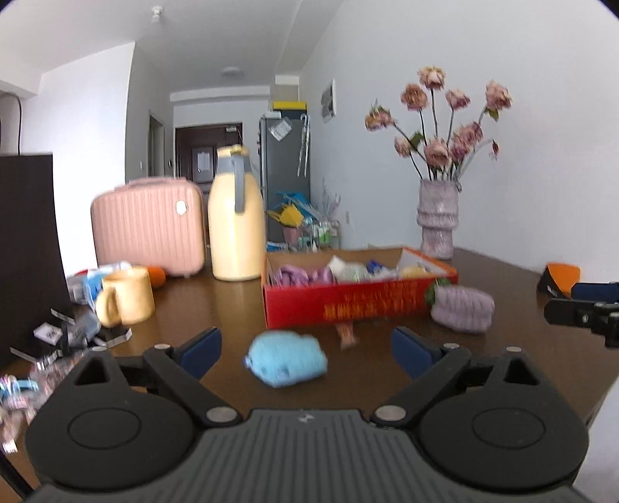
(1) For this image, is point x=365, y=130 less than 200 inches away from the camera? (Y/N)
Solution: Y.
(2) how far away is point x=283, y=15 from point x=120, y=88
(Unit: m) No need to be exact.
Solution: About 1.78 meters.
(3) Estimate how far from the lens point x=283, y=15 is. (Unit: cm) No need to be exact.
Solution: About 203 centimeters.
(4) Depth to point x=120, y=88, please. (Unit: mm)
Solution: About 2105 millimeters.
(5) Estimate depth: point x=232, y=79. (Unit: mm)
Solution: About 3661 millimeters.
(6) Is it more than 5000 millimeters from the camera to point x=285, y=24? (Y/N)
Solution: N.
